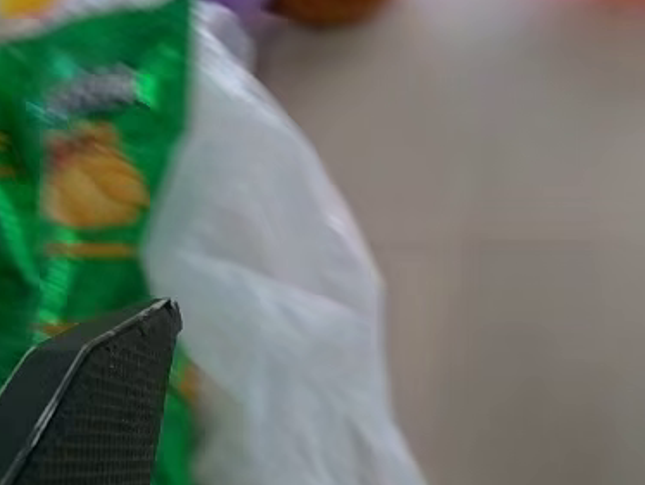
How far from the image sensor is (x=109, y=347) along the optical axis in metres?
0.078

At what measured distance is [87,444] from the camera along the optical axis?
0.071 meters

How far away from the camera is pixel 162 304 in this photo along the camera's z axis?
0.324 ft

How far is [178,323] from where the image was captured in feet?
0.346

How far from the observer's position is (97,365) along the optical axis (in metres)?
0.075

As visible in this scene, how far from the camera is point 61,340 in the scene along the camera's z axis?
0.257ft

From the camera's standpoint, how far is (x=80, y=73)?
0.668 ft
